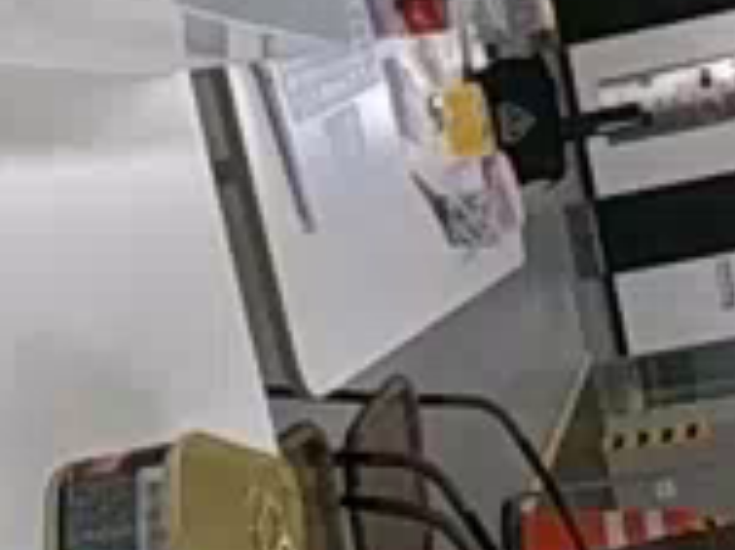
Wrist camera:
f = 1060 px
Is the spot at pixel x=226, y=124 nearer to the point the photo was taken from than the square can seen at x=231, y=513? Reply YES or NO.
NO.
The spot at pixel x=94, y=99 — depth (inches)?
18.4 inches.
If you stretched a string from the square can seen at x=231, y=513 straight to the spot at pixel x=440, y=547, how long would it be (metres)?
1.692 metres.
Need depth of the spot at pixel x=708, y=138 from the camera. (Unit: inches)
287.3 inches.
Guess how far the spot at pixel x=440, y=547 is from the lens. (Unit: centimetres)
202.7 centimetres.
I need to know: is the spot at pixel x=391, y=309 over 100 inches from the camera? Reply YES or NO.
NO.
